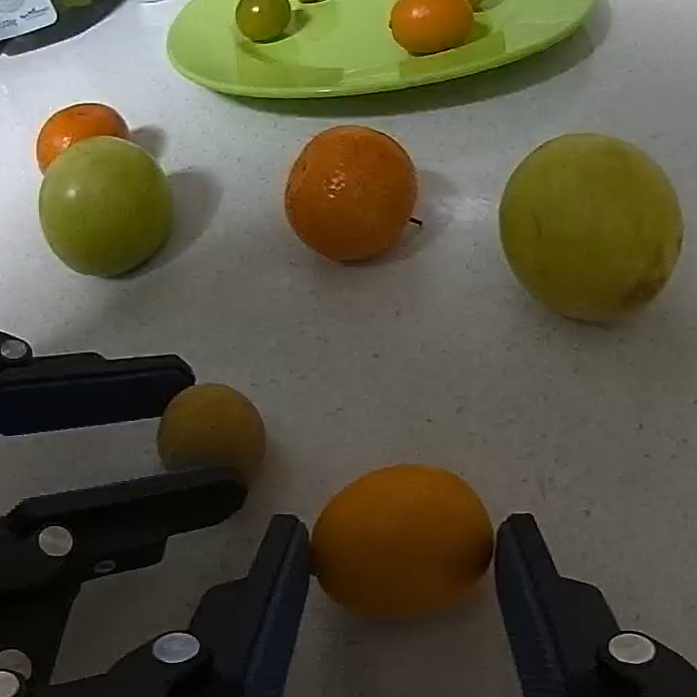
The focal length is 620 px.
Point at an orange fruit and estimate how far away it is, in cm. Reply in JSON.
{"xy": [401, 541], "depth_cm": 11.3}
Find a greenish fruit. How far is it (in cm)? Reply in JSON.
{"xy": [591, 215], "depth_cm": 13.8}
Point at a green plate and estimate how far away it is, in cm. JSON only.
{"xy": [339, 47], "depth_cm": 26.4}
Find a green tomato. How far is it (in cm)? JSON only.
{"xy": [104, 206], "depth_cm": 17.8}
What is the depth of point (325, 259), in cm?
19.5
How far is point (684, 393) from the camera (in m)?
0.15
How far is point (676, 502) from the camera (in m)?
0.14
